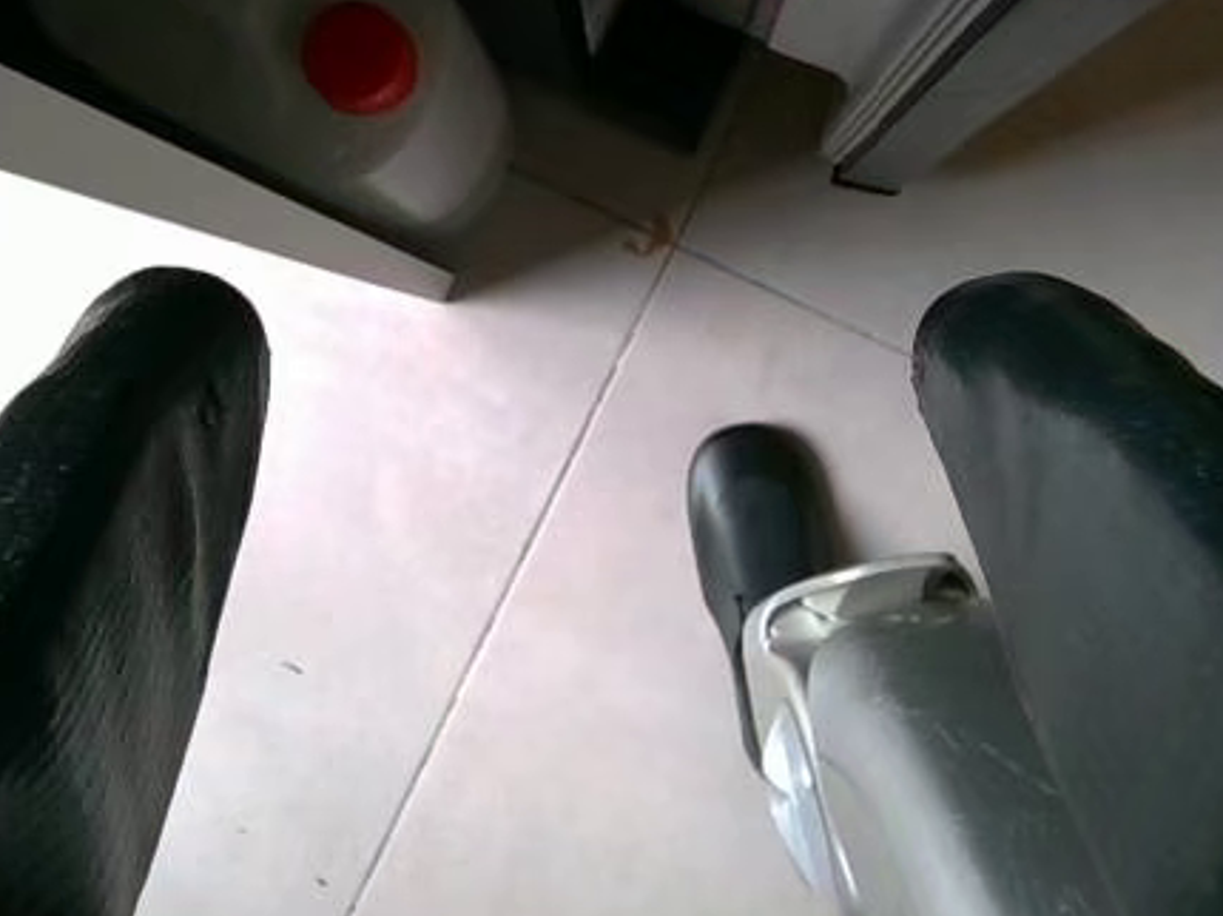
- Tell me the distance from the camera to the red cap at <359, 58>. Use cm. No need to be exact. Leave out the unit.
= 44
- I need the width of the red cap at <359, 58>. Use cm. No need to be exact. Leave out the unit.
= 4
